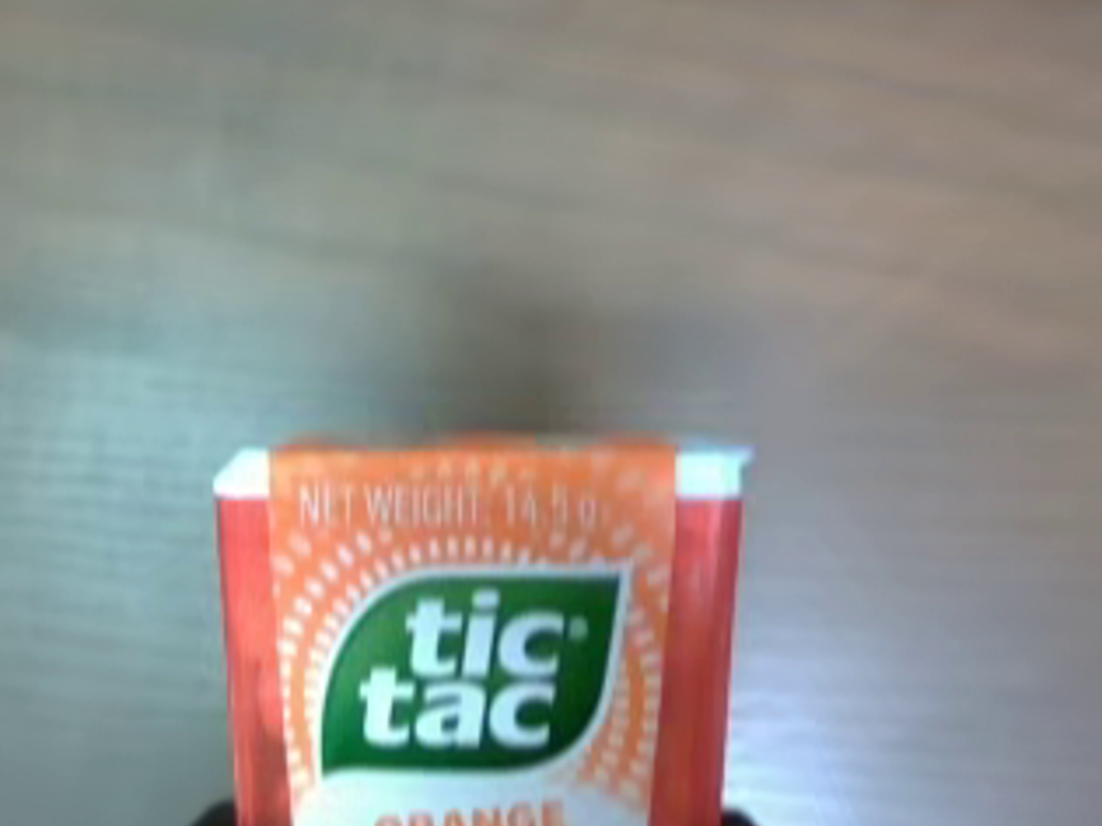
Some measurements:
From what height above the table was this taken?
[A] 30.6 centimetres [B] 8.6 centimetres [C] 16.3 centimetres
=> [C] 16.3 centimetres
